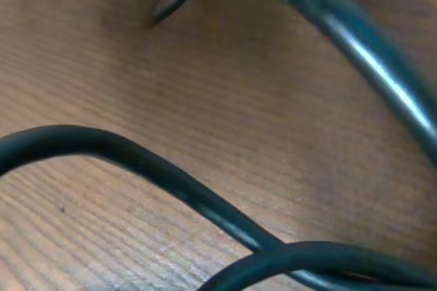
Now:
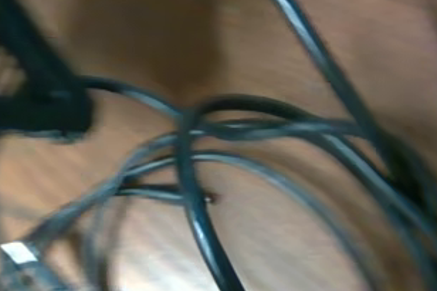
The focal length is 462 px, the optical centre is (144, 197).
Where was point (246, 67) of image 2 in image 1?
[163, 135]
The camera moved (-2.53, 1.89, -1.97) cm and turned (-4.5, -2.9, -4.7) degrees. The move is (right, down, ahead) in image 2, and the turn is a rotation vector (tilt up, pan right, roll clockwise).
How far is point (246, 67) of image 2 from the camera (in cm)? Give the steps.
In image 1: (163, 135)
Lens distortion: small
With the camera's turn undone = (163, 135) rotated by (4.5, 2.9, 4.7) degrees = (194, 100)
Parallax in x = 194 − 246 = -52 px
Pixels from centre = 194 − 144 = 50 px
Depth = (focal length × move right − pixels from centre × move ahead) ÷ parallax = (462 × (-2.53) − 50 × (-1.97)) ÷ (-52) = (-1168.86 − (-98.5)) ÷ (-52) = -1070.36 ÷ (-52) = 20.6 cm
